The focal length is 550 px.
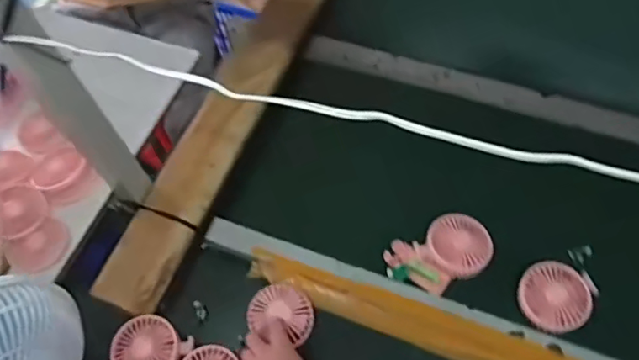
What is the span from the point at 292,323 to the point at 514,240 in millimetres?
644

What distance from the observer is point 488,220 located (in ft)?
4.006

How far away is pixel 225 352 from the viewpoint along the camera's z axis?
74.1 centimetres

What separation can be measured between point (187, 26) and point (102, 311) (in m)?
0.767

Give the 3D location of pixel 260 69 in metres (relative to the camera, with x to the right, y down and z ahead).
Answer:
(-0.103, -0.192, 0.954)

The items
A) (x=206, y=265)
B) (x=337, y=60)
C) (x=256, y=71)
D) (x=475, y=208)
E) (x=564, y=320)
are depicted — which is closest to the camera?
(x=564, y=320)

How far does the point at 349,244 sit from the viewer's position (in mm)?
832

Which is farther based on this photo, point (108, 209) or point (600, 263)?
point (600, 263)

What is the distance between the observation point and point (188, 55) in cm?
100.0

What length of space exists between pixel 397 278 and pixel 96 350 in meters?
0.429

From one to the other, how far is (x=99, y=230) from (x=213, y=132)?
9.32 inches

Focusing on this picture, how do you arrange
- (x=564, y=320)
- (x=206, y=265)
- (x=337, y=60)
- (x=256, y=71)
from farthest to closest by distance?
1. (x=337, y=60)
2. (x=256, y=71)
3. (x=206, y=265)
4. (x=564, y=320)

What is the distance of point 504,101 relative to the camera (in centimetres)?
95.3

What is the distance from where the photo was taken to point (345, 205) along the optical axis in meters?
0.846

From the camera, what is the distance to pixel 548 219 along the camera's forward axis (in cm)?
113.6

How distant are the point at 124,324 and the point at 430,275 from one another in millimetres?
439

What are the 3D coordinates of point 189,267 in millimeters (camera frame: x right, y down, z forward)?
(-196, 131, 830)

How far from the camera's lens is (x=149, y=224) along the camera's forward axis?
820 millimetres

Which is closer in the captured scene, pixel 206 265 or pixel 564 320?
pixel 564 320

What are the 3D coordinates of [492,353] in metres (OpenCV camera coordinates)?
(0.232, 0.233, 0.738)

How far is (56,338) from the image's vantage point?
540mm

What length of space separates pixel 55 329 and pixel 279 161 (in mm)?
424

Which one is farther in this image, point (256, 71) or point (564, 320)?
point (256, 71)
